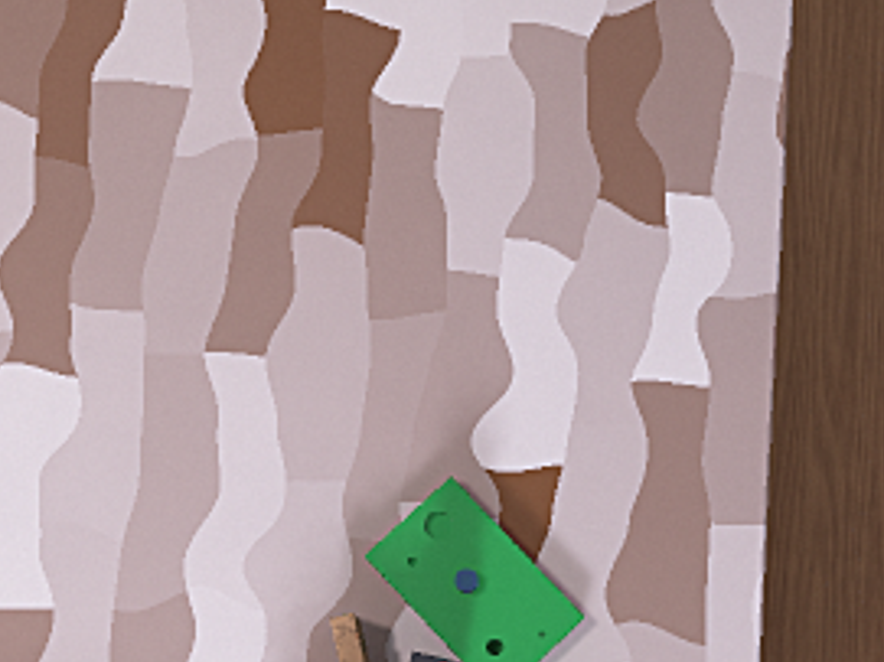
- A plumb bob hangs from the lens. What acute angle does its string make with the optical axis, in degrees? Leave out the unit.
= 17
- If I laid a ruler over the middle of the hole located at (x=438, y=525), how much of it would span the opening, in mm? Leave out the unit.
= 18
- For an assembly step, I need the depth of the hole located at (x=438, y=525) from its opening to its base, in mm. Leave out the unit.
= 5
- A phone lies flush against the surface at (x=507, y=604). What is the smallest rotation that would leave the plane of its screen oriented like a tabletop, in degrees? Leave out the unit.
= 0
